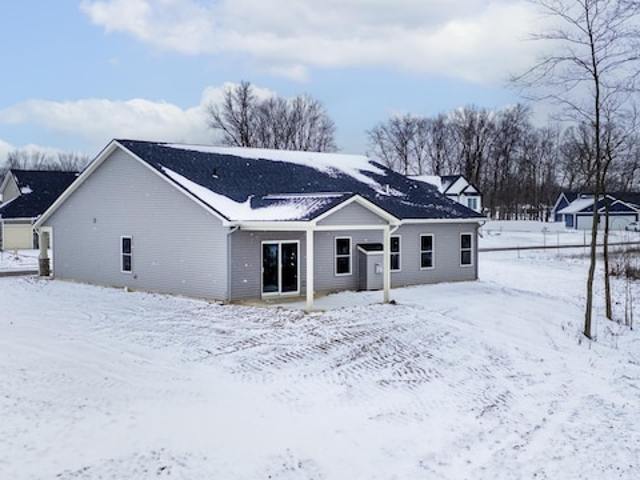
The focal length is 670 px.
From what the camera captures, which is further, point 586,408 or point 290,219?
point 290,219

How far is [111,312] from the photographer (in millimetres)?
16746

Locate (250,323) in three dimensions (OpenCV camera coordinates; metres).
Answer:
(-1.62, 1.93, 15.35)

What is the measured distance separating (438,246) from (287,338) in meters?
11.3

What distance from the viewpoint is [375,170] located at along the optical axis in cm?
2808

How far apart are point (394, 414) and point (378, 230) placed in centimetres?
1125

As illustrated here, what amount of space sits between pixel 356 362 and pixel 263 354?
1775 mm

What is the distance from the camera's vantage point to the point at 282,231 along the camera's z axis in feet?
63.4

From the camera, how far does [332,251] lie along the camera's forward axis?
20548 millimetres

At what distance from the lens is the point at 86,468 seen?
7.37m

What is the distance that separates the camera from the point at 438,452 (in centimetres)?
880

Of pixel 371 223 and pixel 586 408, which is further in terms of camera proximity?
pixel 371 223

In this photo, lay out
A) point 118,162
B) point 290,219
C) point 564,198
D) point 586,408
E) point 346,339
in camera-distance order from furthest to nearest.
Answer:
1. point 564,198
2. point 118,162
3. point 290,219
4. point 346,339
5. point 586,408

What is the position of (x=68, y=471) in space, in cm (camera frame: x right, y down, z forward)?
(-279, 257, 727)

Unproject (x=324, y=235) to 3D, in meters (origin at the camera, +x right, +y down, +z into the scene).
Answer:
(0.14, -0.14, 20.36)

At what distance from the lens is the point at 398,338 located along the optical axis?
14.5 meters

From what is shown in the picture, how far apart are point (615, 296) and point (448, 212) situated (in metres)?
6.44

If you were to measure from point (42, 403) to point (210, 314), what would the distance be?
730 cm

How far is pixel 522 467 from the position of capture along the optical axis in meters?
8.57

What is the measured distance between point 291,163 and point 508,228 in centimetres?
4752

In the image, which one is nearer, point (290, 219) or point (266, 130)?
point (290, 219)

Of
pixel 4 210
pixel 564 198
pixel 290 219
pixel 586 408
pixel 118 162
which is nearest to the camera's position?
pixel 586 408

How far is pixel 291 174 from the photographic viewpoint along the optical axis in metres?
24.0
